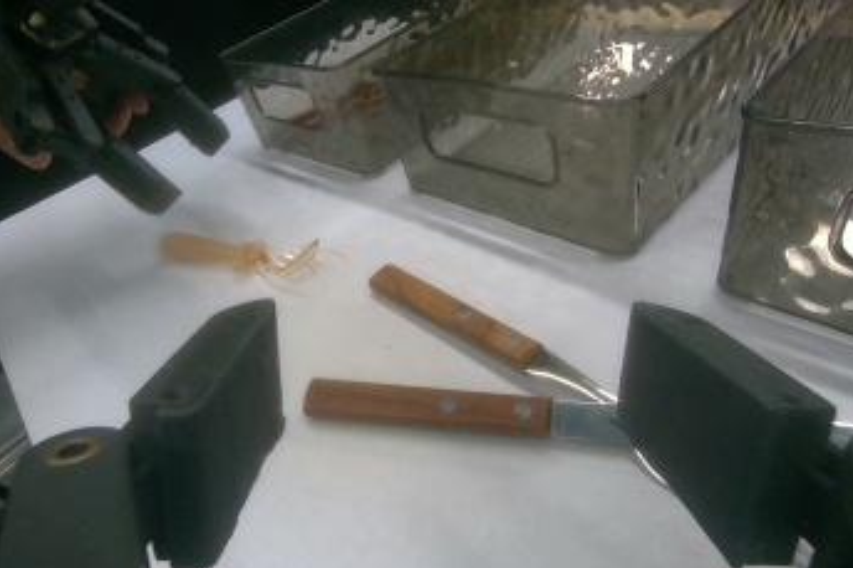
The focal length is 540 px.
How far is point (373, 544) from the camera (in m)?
0.179
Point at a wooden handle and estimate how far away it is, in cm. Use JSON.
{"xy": [340, 400], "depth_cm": 21.4}
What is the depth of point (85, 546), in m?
0.049
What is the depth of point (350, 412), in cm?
21.0
